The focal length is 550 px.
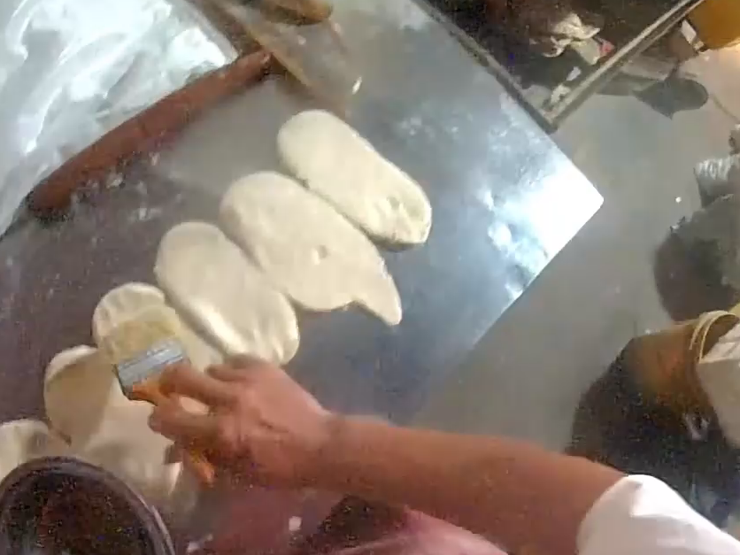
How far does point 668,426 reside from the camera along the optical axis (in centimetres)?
125.7

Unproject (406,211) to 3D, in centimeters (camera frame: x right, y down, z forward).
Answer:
(3.9, -7.2, 59.2)

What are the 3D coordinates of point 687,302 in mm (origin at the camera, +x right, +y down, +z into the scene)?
(969, 58, 1471)

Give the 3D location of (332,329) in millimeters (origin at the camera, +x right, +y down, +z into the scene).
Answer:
(-41, 54, 577)

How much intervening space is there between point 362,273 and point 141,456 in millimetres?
293

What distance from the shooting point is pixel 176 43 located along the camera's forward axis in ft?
1.874

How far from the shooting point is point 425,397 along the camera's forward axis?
0.582 meters

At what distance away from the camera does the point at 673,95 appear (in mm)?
1622

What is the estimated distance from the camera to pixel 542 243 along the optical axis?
0.639 meters

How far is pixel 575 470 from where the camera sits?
32.8 cm

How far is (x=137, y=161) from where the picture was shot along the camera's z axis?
1.790 ft

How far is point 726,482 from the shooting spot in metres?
1.033

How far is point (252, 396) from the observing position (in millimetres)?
378
